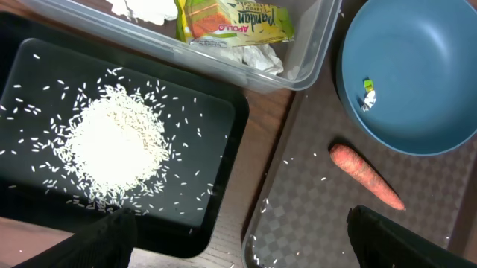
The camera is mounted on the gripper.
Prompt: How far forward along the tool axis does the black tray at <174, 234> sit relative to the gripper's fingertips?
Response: 0.133m

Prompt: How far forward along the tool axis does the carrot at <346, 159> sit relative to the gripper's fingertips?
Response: 0.177m

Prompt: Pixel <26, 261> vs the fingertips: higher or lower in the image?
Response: lower

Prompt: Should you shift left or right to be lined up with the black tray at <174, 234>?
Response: left

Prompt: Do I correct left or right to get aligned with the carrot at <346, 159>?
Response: right

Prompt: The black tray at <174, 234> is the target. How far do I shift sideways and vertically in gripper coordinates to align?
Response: left by 0.077m and down by 0.159m

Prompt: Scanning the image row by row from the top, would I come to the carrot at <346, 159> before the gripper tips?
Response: yes

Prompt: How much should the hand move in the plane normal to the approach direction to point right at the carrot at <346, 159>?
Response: right by 0.128m and down by 0.083m

